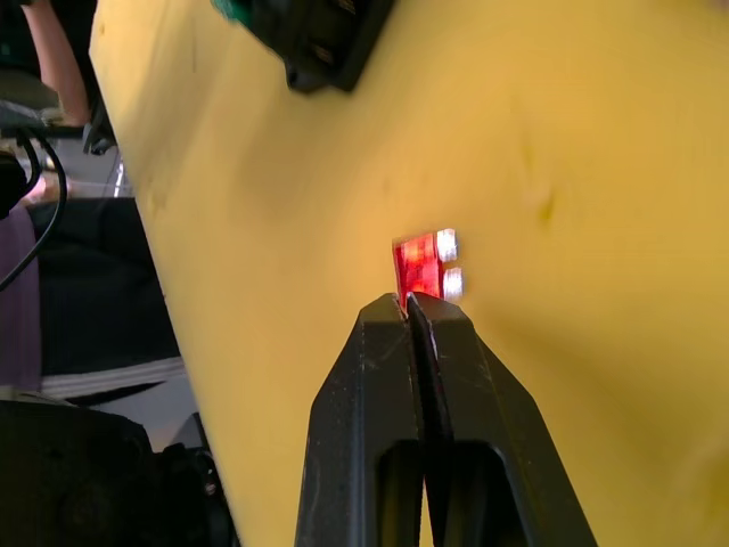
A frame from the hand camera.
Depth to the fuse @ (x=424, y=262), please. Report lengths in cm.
12
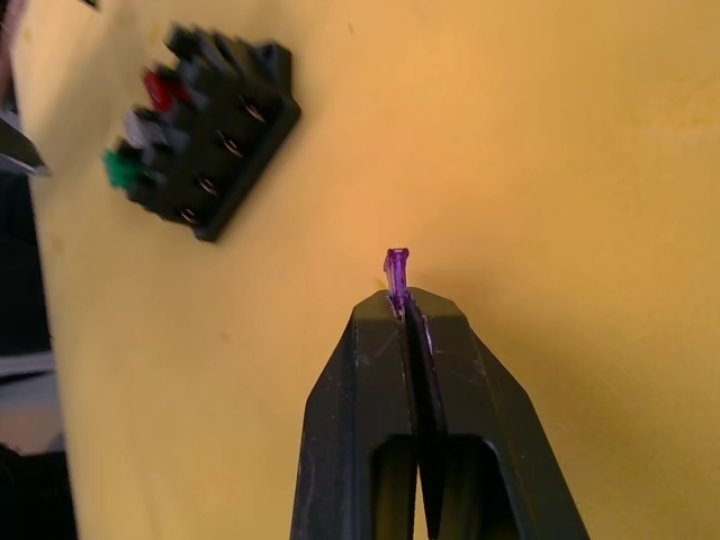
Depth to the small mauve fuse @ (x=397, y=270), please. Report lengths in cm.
10
